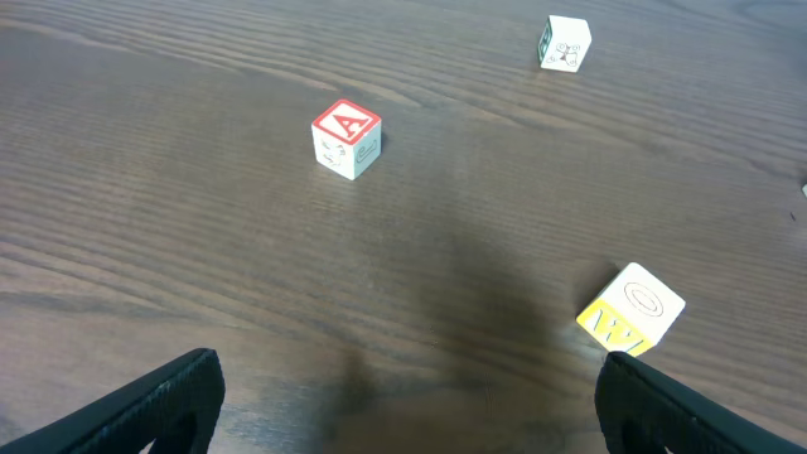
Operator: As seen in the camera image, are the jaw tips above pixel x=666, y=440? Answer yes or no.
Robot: Yes.
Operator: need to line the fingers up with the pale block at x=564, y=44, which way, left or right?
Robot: Right.
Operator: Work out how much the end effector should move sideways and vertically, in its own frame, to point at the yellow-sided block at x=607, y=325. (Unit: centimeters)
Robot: Right: 9.5 centimeters / down: 5.5 centimeters.
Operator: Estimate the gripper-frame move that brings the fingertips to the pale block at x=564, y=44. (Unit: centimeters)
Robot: Right: 12.0 centimeters / up: 6.1 centimeters / forward: 27.0 centimeters.
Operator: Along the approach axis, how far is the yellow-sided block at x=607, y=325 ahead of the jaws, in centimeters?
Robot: 8.3 centimeters.
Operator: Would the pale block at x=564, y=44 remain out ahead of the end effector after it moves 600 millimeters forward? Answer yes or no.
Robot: No.
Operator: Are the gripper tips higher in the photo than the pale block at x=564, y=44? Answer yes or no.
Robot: No.
